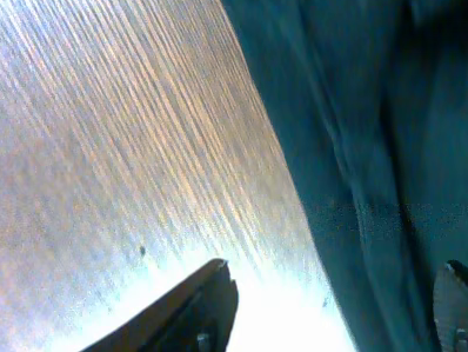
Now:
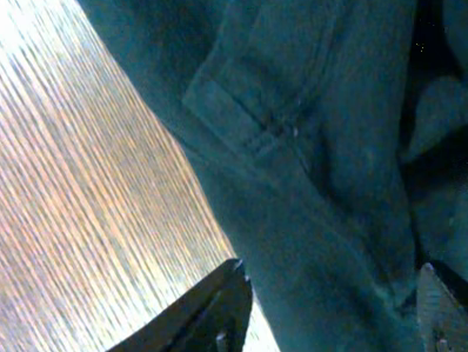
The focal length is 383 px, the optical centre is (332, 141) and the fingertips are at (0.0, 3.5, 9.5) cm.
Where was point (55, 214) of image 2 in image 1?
[115, 61]
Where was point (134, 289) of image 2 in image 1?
[184, 131]
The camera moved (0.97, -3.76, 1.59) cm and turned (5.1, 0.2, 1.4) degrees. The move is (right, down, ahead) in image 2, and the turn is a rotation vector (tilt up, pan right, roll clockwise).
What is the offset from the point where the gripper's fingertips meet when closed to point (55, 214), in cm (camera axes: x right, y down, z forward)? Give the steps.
Same point in image 1: (115, 61)
Lens distortion: small
With the camera's turn undone = (115, 61) rotated by (-5.1, -0.2, -1.4) degrees = (115, 101)
Parallax in y = 101 − 214 = -113 px
Pixels from centre = 101 − 141 = -40 px
Depth = (focal length × move down − pixels from centre × move ahead) / parallax = (383 × (-3.76) − (-40) × 1.59) / (-113) = (-1440.08 − (-63.6)) / (-113) = -1376.48 / (-113) = 12.2 cm
Right of the camera = (x − centre x) × depth / focal length = (55 − 332) × 12.2 / 383 = -8.8 cm
Down from the camera = (y − centre y) × depth / focal length = (214 − 141) × 12.2 / 383 = 2.3 cm
Offset = (right, down, depth) − fingertips = (-8.8, 2.3, 12.2) − (0.0, 3.5, 9.5) = (-8.8, -1.2, 2.7) cm
Between the fingers? no
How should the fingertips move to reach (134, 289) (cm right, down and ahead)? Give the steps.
Same point in image 1: (184, 131)
Lens distortion: small
With the camera's turn undone = (184, 131) rotated by (-5.1, -0.2, -1.4) degrees = (182, 169)
Parallax in y = 169 − 289 = -120 px
Pixels from centre = 169 − 141 = 28 px
Depth = (focal length × move down − pixels from centre × move ahead) / parallax = (383 × (-3.76) − 28 × 1.59) / (-120) = (-1440.08 − 44.52) / (-120) = -1484.6 / (-120) = 12.4 cm
Right of the camera = (x − centre x) × depth / focal length = (134 − 332) × 12.4 / 383 = -6.4 cm
Down from the camera = (y − centre y) × depth / focal length = (289 − 141) × 12.4 / 383 = 4.8 cm
Offset = (right, down, depth) − fingertips = (-6.4, 4.8, 12.4) − (0.0, 3.5, 9.5) = (-6.4, 1.3, 2.9) cm
Between the fingers? no
